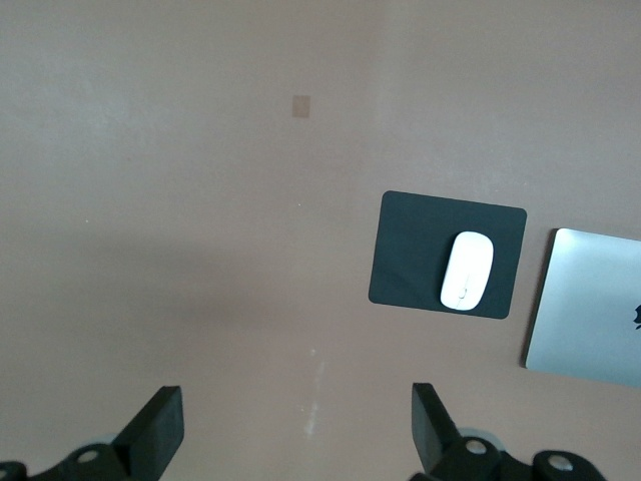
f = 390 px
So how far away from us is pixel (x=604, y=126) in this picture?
21.1 inches.
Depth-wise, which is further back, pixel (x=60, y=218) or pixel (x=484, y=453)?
Pixel (x=60, y=218).
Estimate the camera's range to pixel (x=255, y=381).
23.2 inches.
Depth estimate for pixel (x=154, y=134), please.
21.2 inches.
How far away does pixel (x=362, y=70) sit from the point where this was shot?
20.7 inches.
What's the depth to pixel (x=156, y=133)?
21.2 inches.
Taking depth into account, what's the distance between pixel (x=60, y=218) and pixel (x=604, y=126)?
30.8 inches.
